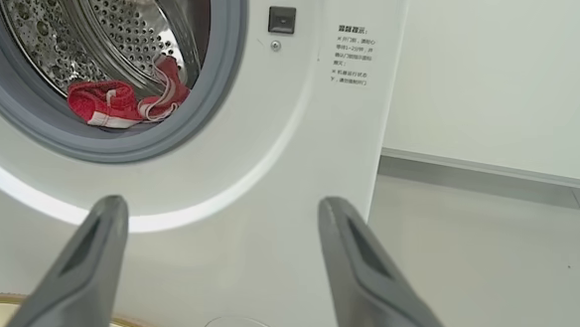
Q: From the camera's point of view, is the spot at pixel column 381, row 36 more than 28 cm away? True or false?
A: true
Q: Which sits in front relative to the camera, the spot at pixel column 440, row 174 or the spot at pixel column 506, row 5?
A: spot at pixel column 506, row 5
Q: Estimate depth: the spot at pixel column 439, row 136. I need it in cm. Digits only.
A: 103.1
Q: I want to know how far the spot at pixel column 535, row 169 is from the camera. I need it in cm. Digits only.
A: 103.0
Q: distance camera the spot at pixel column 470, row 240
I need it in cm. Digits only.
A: 93.8
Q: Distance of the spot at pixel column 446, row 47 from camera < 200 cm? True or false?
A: true
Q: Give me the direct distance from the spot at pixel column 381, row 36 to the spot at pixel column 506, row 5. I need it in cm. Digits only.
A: 61.8
